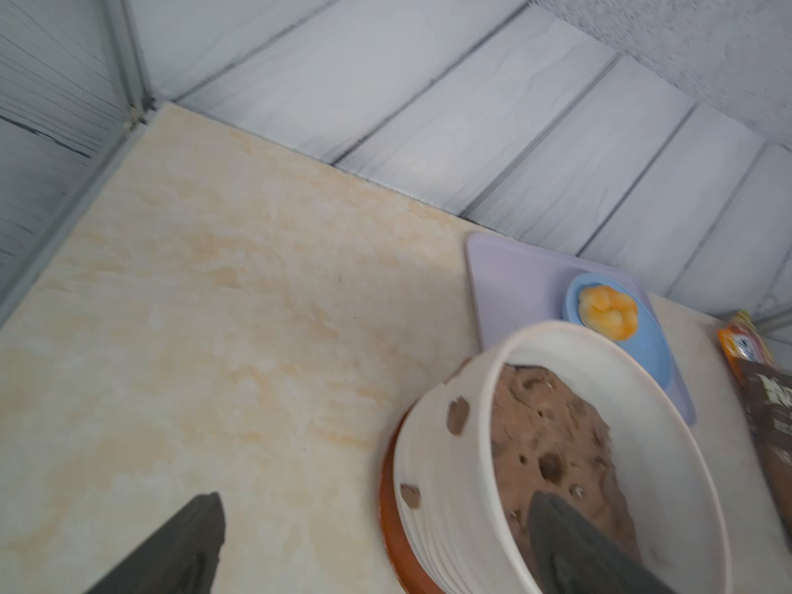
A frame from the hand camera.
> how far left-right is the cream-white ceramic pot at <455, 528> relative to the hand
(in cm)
5.8 cm right
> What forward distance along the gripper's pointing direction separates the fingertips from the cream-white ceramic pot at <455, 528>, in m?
0.063 m
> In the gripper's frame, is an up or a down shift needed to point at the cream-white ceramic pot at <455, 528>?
down
